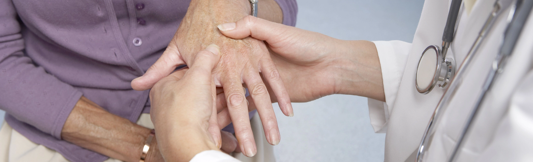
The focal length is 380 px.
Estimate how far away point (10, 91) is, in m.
0.429
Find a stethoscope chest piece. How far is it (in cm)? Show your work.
Location: (433, 70)
Edges: (423, 93), (446, 49)
Size in the image = sqrt((446 - 423)**2 + (93 - 49)**2) = 50 px
True size ~ 4.6 cm
Depth = focal length * true size / size in the image = 380 * 4.6 / 50 = 35.0 cm
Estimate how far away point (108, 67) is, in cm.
48.6
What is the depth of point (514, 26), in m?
0.225
